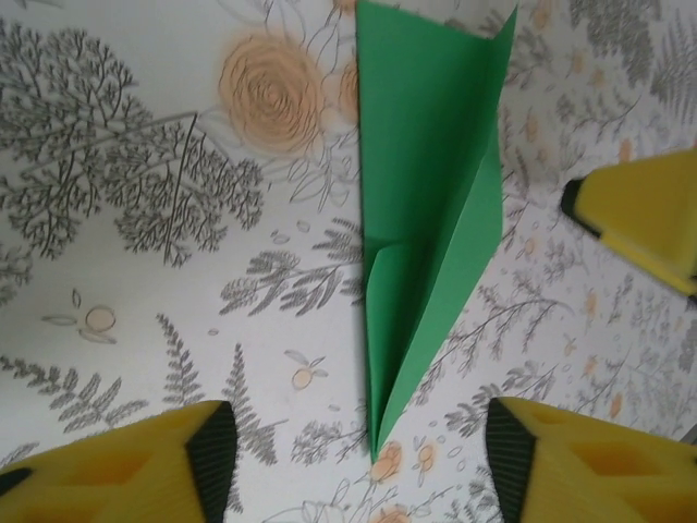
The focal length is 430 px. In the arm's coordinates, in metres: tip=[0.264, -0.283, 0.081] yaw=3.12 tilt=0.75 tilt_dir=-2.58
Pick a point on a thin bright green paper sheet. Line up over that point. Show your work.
Thin bright green paper sheet: pixel (431, 76)
Where the gripper would land: (239, 352)
Offset right in the picture ≈ 0.090 m
Offset up in the picture ≈ 0.110 m
Picture right, in the arm's axes = (cos(yaw), sin(yaw)) = (cos(3.12), sin(3.12)) = (-1.000, 0.022)
Picture up, in the arm's axes = (-sin(yaw), cos(yaw)) = (-0.022, -1.000)
Move = offset right × picture right + offset up × picture up = 0.090 × (-1.000, 0.022) + 0.110 × (-0.022, -1.000) = (-0.092, -0.108) m
Goal = tip + move = (0.264, -0.283) + (-0.092, -0.108) = (0.172, -0.391) m
Distance to move = √((-0.092)² + (-0.108)²) = 0.142 m
Lined up to begin with (within 0.02 m)? 0.142 ≥ 0.02, so no
